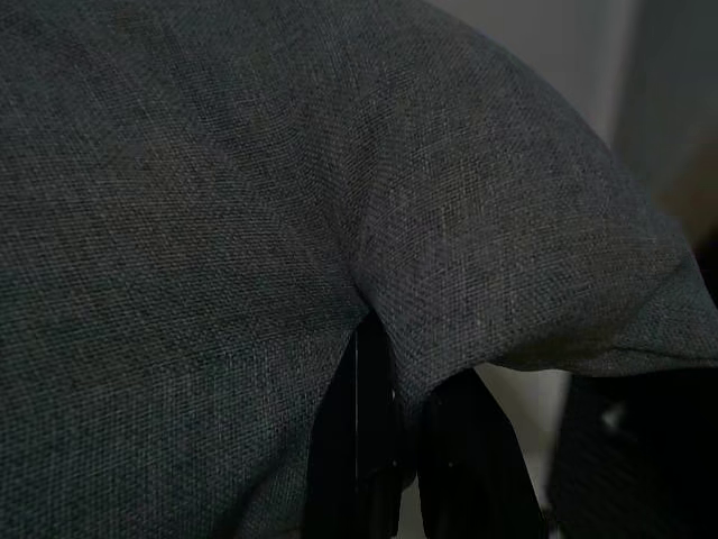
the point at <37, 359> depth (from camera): 70 mm.
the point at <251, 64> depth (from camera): 105 mm.
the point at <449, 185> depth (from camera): 83 mm.
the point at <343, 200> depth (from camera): 99 mm.
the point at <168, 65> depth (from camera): 102 mm.
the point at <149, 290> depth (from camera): 81 mm.
